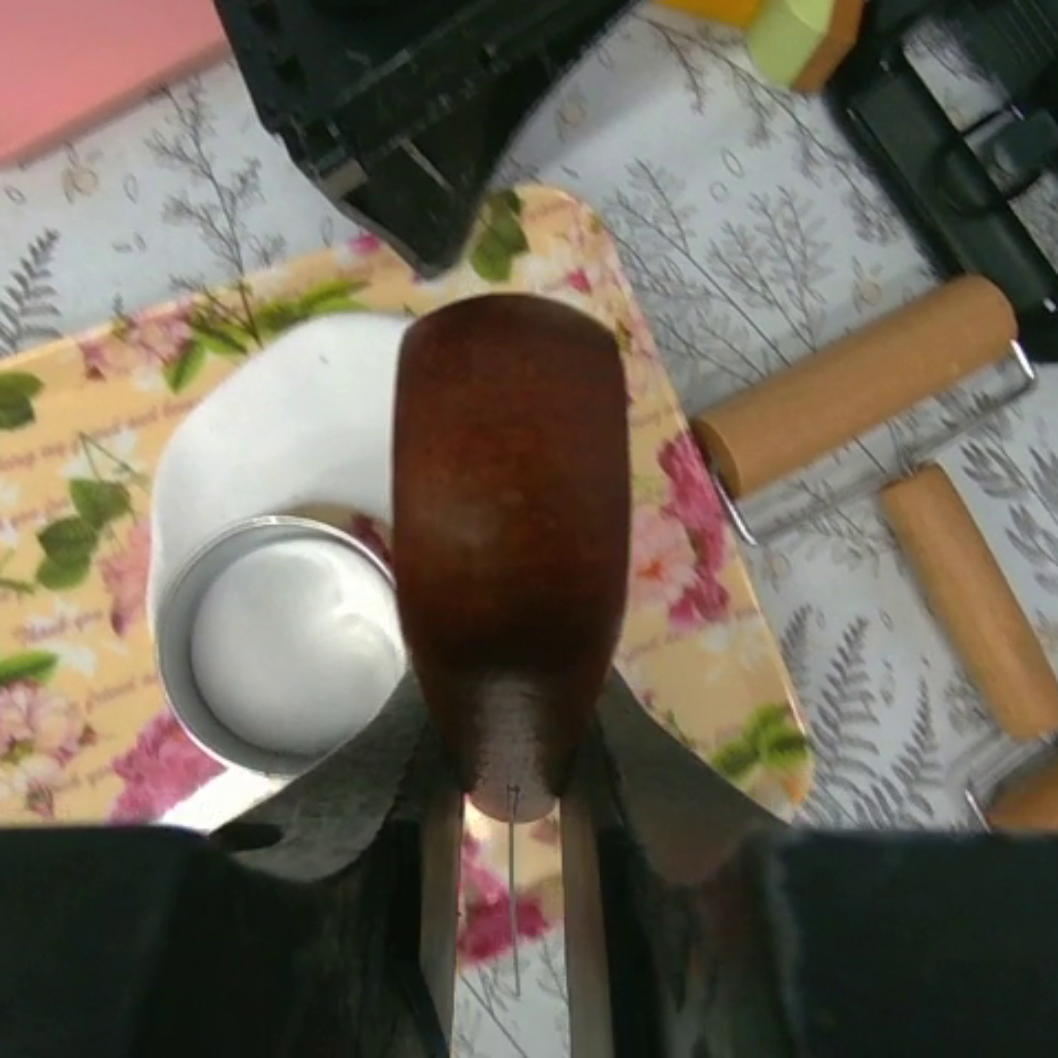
the brown wooden handle near (933,527) grip opening: 2.3cm.
max dimension of the brown wooden handle near (933,527): 9.0cm.
more distant of the dark wooden handle near (512,463) / the brown wooden handle near (933,527): The brown wooden handle.
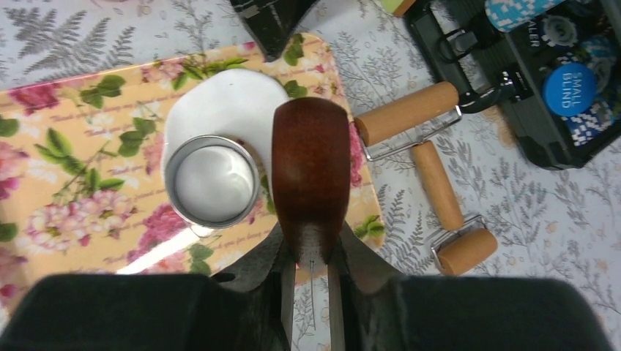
more distant of the floral tray / the brown wooden handle near (395,117): The brown wooden handle.
